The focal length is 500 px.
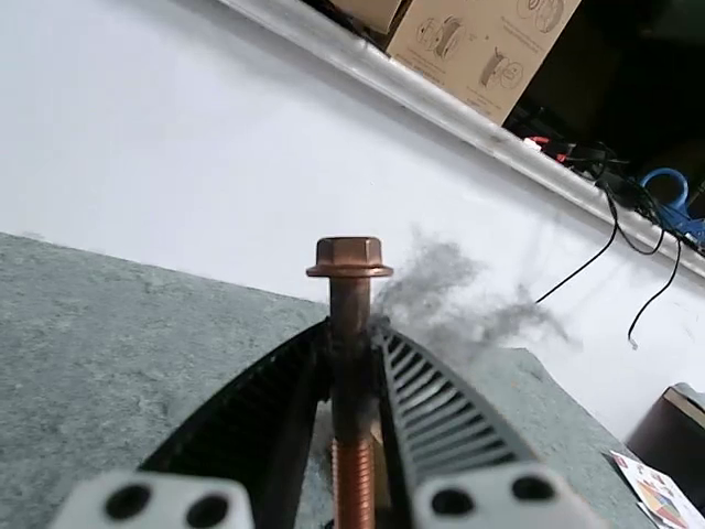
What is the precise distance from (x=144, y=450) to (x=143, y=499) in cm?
22.0

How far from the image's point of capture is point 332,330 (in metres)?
0.12

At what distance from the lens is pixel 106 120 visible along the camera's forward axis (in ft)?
1.26

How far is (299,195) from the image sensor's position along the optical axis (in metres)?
0.49

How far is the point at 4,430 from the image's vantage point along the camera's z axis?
23.9 centimetres

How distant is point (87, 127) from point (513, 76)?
0.36m

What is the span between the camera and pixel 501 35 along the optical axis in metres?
0.43

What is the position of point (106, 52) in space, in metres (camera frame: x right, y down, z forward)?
(-0.178, -0.155, 0.362)

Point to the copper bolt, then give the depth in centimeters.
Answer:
[350, 281], 11.2 centimeters

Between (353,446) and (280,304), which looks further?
(280,304)

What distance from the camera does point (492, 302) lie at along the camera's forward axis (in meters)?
0.70

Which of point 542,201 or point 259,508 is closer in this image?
point 259,508

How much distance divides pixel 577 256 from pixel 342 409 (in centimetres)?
70.9

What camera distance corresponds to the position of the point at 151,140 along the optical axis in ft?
1.33

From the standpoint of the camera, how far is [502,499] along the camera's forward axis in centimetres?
7.3

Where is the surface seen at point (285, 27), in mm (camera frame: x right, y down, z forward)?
(-51, -184, 383)

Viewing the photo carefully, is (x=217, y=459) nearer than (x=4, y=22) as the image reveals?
Yes

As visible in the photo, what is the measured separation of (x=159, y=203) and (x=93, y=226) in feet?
0.18
